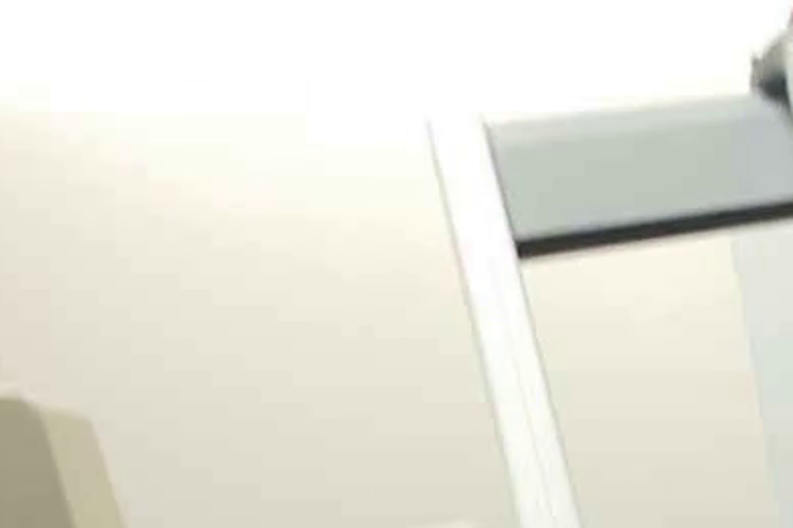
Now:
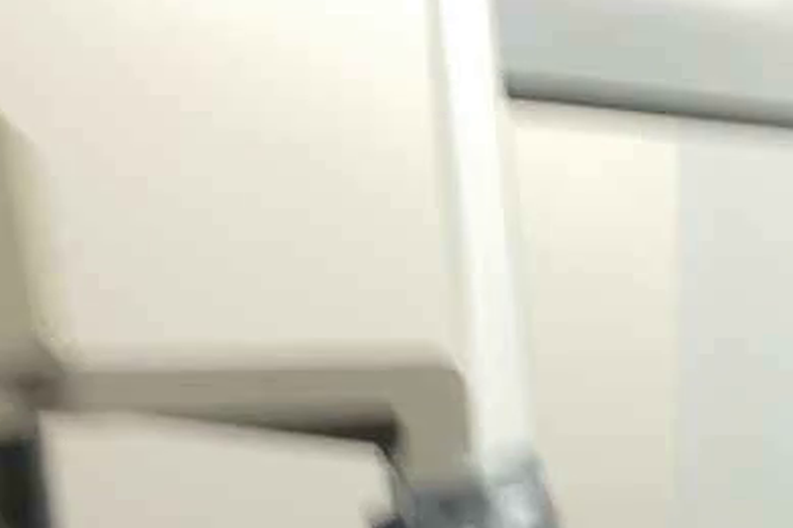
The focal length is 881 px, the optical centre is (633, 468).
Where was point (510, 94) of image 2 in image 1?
[525, 251]
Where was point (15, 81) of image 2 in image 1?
[117, 309]
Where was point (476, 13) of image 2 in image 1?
[477, 184]
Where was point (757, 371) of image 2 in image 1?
out of view
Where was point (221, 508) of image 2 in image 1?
out of view
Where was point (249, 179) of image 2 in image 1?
[335, 349]
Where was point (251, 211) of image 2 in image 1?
[341, 378]
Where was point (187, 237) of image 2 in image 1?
[288, 415]
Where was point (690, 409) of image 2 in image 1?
[790, 489]
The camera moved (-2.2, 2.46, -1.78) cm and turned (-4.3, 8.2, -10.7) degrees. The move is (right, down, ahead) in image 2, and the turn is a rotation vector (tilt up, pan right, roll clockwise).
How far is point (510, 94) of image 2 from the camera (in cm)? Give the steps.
In image 1: (525, 251)
Lens distortion: small
Corrected for the turn = (525, 251) rotated by (4.3, -8.2, 10.7) degrees = (442, 144)
Disparity in x = 442 - 510 = -68 px
Pixels from centre = 442 - 633 = -191 px
Depth = (focal length · move right - pixels from centre · move ahead) / disparity = (881 · (-2.2) - (-191) · (-1.78)) / (-68) = (-1938.2 - 339.98) / (-68) = -2278.18 / (-68) = 33.5 cm
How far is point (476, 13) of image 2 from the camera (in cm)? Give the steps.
In image 1: (477, 184)
Lens distortion: small
Corrected for the turn = (477, 184) rotated by (4.3, -8.2, 10.7) degrees = (403, 61)
Disparity in x = 403 - 476 = -73 px
Pixels from centre = 403 - 633 = -230 px
Depth = (focal length · move right - pixels from centre · move ahead) / disparity = (881 · (-2.2) - (-230) · (-1.78)) / (-73) = (-1938.2 - 409.4) / (-73) = -2347.6 / (-73) = 32.2 cm
